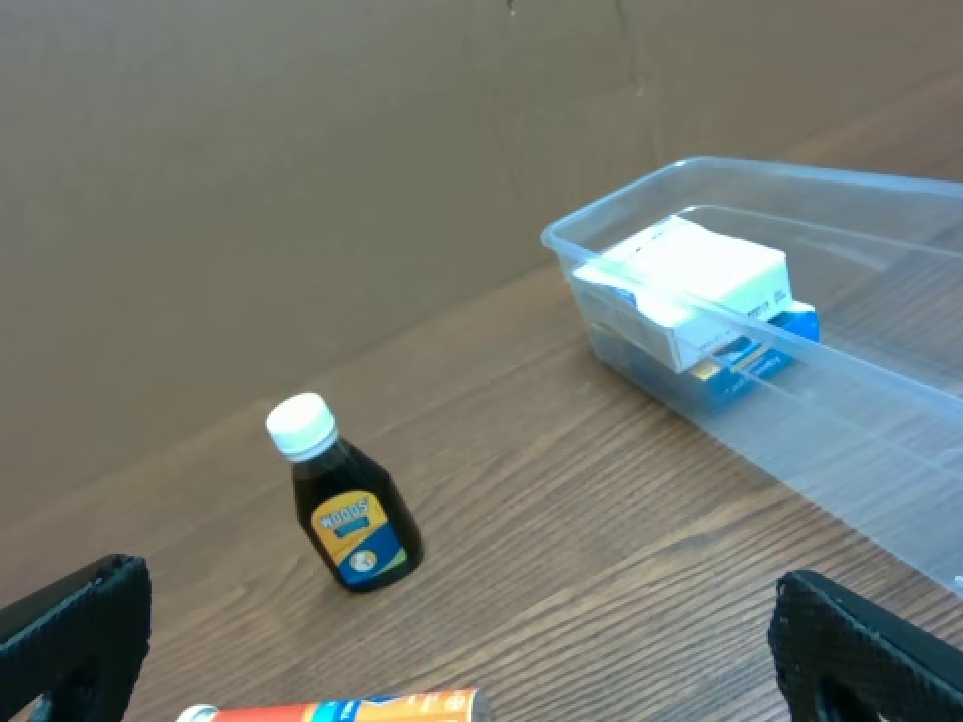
sideways move to the bottle near (358, 522): Left: 0.051m
the container near (923, 422) lateral displacement: Right: 0.149m
TCP to the container near (923, 422) along tool axis: 0.107m
